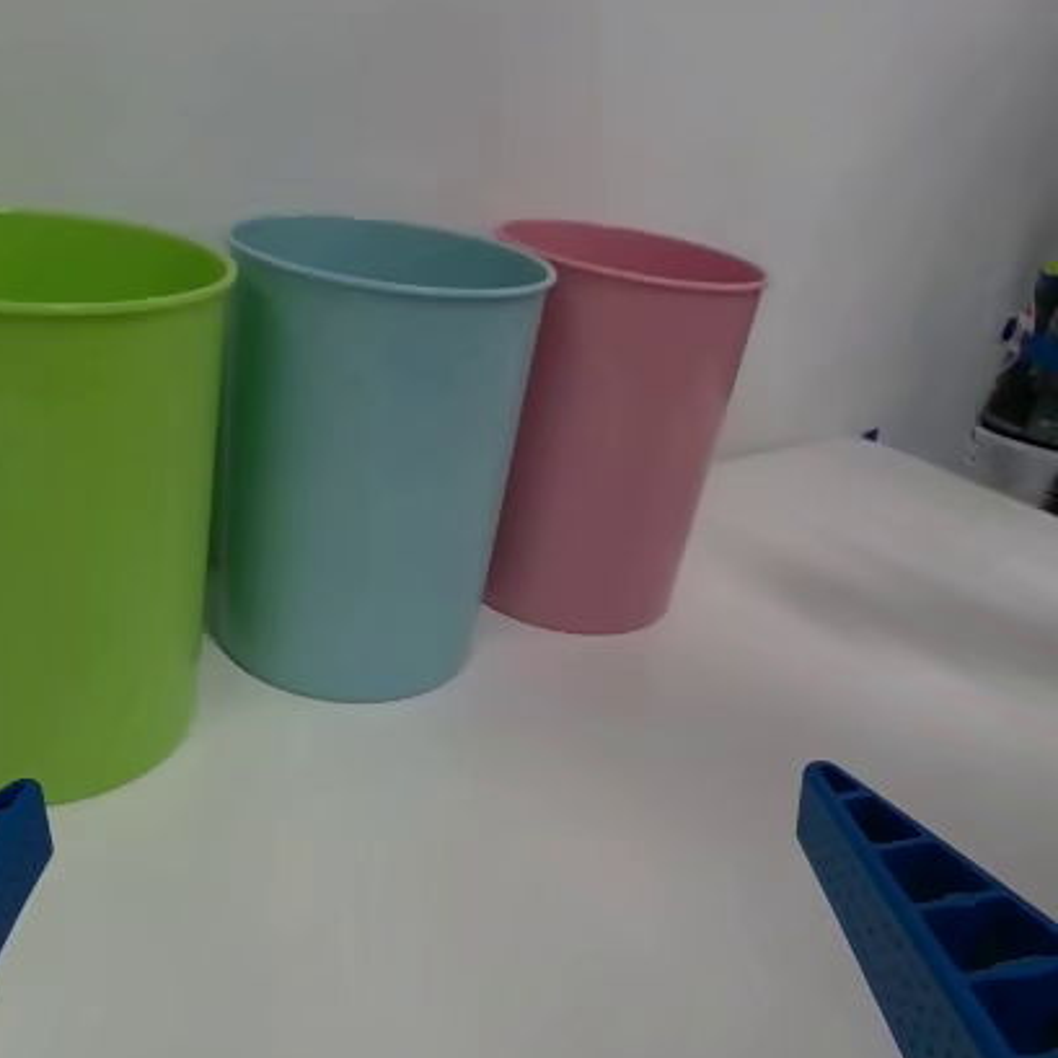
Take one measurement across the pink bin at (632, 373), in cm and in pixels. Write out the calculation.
Physical size ≈ 25.9 cm
Opposite edges: (618, 628), (633, 230)
Size in pixels = sqrt((633 - 618)^2 + (628 - 230)^2) = 398 px
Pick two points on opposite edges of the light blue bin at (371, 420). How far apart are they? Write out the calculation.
Physical size ≈ 26.7 cm
Opposite edges: (345, 700), (395, 224)
Size in pixels = sqrt((395 - 345)^2 + (700 - 224)^2) = 479 px
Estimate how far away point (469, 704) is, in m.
0.55
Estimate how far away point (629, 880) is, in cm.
43.7
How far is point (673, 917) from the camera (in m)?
0.42
